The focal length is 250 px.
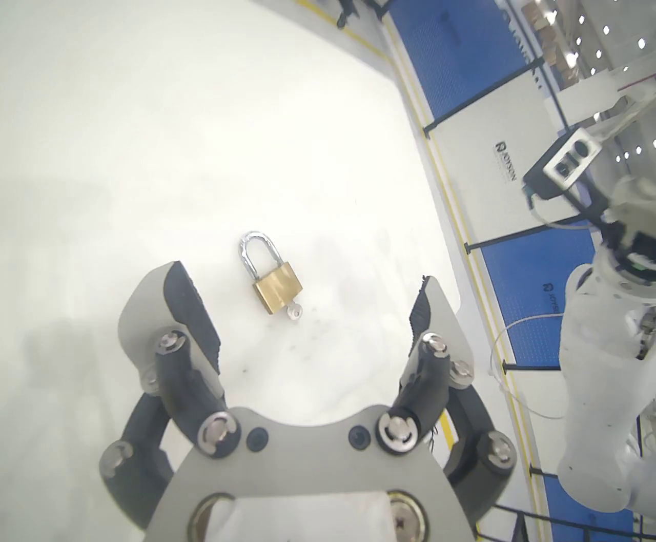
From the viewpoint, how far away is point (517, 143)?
2.175 metres

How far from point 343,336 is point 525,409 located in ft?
12.369

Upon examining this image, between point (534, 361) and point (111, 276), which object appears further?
point (534, 361)

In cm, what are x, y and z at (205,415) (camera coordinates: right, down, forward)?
(-3.1, 4.0, 6.7)

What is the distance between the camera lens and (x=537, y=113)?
201.7cm

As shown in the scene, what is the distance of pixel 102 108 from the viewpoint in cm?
17.1

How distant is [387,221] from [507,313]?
2.996 metres

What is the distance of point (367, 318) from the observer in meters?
0.337

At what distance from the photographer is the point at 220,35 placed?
25.8 centimetres

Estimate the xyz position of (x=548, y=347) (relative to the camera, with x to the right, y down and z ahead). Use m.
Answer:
(2.402, 0.800, 2.414)

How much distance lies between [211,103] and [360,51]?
9.018 ft

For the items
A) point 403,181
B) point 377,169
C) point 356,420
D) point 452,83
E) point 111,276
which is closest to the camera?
point 356,420

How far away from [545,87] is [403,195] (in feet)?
8.910

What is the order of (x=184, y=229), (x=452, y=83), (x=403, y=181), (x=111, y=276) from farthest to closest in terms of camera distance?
(x=452, y=83)
(x=403, y=181)
(x=184, y=229)
(x=111, y=276)

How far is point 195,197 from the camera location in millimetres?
208

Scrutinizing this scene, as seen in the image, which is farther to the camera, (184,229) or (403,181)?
(403,181)

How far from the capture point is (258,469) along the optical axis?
5.4 cm

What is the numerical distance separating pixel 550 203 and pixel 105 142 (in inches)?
121.83

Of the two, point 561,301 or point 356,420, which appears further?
point 561,301

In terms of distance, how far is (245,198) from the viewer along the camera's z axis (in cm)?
24.2

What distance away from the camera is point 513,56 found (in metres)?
2.006

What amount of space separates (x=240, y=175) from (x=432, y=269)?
17.57 inches

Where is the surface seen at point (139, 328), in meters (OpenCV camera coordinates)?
(-0.062, 0.020, 0.082)
